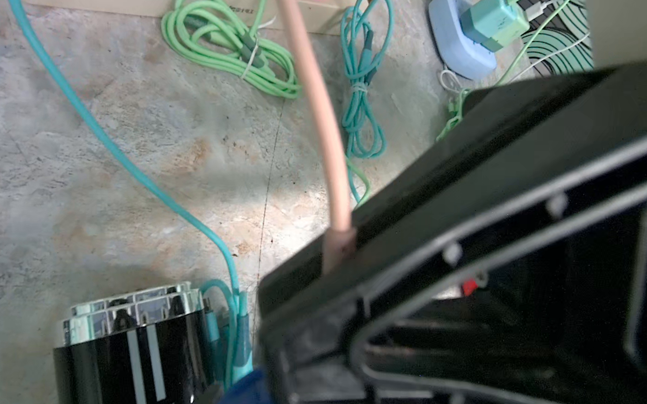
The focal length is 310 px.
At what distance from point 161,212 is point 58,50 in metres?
0.092

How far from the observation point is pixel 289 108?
0.238 m

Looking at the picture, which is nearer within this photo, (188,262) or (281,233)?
(188,262)

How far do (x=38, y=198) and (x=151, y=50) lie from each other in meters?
0.100

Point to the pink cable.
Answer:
(315, 101)

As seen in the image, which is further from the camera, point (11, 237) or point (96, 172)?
point (96, 172)

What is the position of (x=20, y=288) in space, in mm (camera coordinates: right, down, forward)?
(-128, 34, 129)

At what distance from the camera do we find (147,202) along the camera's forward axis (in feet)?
0.543

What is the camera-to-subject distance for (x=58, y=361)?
11.3cm

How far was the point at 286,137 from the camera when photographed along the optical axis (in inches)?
9.05

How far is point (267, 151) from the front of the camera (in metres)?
0.217

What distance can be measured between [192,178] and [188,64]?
71mm

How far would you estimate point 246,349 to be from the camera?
0.156 m

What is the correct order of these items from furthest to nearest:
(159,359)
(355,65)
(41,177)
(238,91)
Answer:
(355,65), (238,91), (41,177), (159,359)

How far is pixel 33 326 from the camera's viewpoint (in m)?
0.127

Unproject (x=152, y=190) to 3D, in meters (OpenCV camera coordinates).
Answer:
(-0.093, -0.005, 0.168)

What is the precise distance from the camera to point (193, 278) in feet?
0.553

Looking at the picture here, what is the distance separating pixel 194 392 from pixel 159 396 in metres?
0.014
